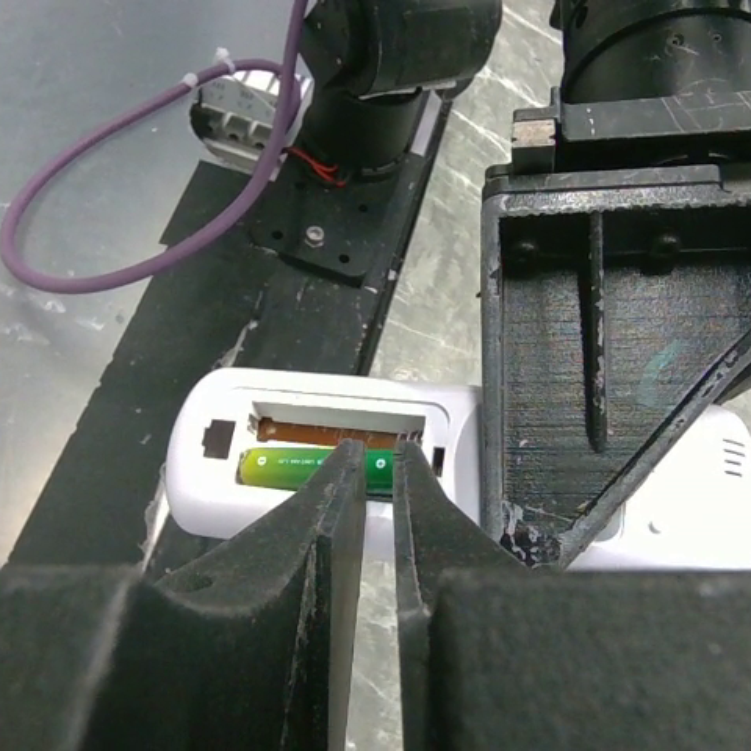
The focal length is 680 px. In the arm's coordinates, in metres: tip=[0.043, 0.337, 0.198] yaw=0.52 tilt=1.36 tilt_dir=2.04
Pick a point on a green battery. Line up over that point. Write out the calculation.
Green battery: pixel (271, 468)
Spot straight below the gripper: (294, 599)
Error right in the picture ≈ -0.021 m
Error up in the picture ≈ 0.003 m
Picture right, in the arm's axes = (cos(yaw), sin(yaw)) = (cos(0.52), sin(0.52)) = (0.868, 0.497)
Picture up, in the arm's axes = (-sin(yaw), cos(yaw)) = (-0.497, 0.868)
Move = error right × picture right + error up × picture up = -0.021 × (0.868, 0.497) + 0.003 × (-0.497, 0.868) = (-0.020, -0.008) m
Goal = tip + move = (0.043, 0.337) + (-0.020, -0.008) = (0.023, 0.329) m
Distance to move = √((-0.020)² + (-0.008)²) = 0.022 m
Lined up before moving (within 0.02 m)? 0.022 ≥ 0.02, so no
